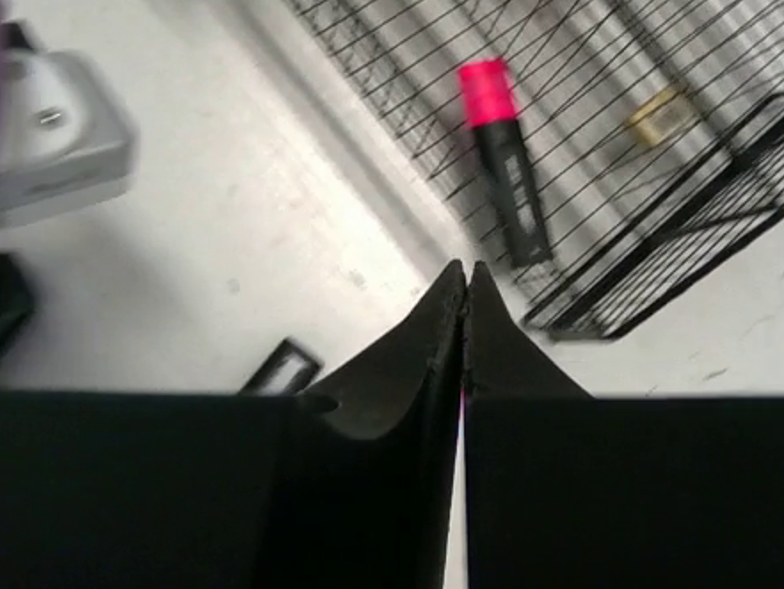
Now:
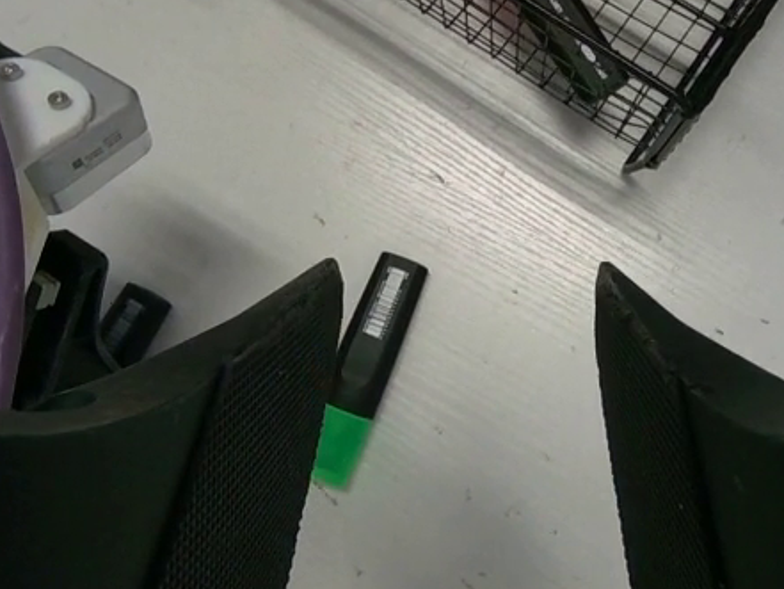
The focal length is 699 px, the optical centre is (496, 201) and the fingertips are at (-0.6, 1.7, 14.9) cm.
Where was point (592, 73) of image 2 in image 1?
[525, 245]
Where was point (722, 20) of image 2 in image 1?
[643, 225]
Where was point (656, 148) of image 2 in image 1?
[557, 316]
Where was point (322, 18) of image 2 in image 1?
[292, 92]
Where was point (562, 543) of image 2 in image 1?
out of view
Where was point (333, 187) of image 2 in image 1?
[257, 259]
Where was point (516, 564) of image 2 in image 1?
out of view
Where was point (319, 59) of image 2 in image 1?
[276, 130]
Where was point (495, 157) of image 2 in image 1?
[412, 276]
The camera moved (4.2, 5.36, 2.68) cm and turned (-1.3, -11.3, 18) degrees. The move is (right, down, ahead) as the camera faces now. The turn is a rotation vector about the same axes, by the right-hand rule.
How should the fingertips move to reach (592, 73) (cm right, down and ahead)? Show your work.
Match in image 1: (525, 245)
Lens distortion: small
Corrected for the turn = (525, 245) rotated by (1.3, 11.3, -18) degrees = (674, 197)
Parallax in y = 197 - 73 = 124 px
Pixels from centre = 197 - 201 = -4 px
Depth = (focal length * move down - pixels from centre * move ahead) / parallax = (699 * 5.36 - (-4) * 2.68) / 124 = (3746.64 - (-10.72)) / 124 = 3757.36 / 124 = 30.3 cm
Right of the camera = (x - centre x) * depth / focal length = (592 - 496) * 30.3 / 699 = 4.2 cm
Down from the camera = (y - centre y) * depth / focal length = (73 - 201) * 30.3 / 699 = -5.5 cm
From the fingertips = (right, down, depth) - fingertips = (4.2, -5.5, 30.3) - (-0.6, 1.7, 14.9) = (4.8, -7.2, 15.4) cm
If I closed now, would that point be between the fingertips? no
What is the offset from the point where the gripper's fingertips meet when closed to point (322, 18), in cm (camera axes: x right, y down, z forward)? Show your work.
Match in image 1: (292, 92)
Lens distortion: small
Corrected for the turn = (292, 92) rotated by (1.3, 11.3, -18) degrees = (408, 126)
Parallax in y = 126 - 18 = 108 px
Pixels from centre = 126 - 201 = -75 px
Depth = (focal length * move down - pixels from centre * move ahead) / parallax = (699 * 5.36 - (-75) * 2.68) / 108 = (3746.64 - (-201)) / 108 = 3947.64 / 108 = 36.6 cm
Right of the camera = (x - centre x) * depth / focal length = (322 - 496) * 36.6 / 699 = -9.1 cm
Down from the camera = (y - centre y) * depth / focal length = (18 - 201) * 36.6 / 699 = -9.6 cm
From the fingertips = (right, down, depth) - fingertips = (-9.1, -9.6, 36.6) - (-0.6, 1.7, 14.9) = (-8.5, -11.3, 21.7) cm
If I closed now, would that point be between the fingertips? no
